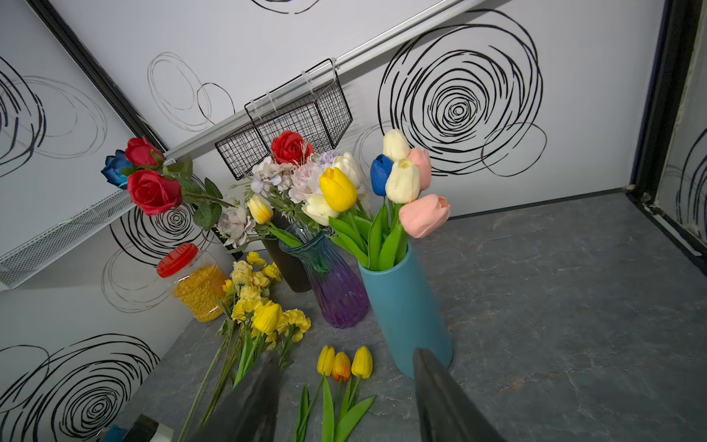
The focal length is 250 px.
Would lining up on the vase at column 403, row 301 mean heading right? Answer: yes
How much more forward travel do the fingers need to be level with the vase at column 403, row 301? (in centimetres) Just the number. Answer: 17.1
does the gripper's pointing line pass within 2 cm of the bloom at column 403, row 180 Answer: no
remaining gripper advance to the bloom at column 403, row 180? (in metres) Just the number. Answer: 0.167
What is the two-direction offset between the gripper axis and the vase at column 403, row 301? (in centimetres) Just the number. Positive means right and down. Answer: 7.0, 13.4
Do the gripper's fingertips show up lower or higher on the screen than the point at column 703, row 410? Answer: higher
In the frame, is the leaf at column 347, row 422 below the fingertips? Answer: yes
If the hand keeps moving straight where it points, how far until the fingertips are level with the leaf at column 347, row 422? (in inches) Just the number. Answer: 5.7
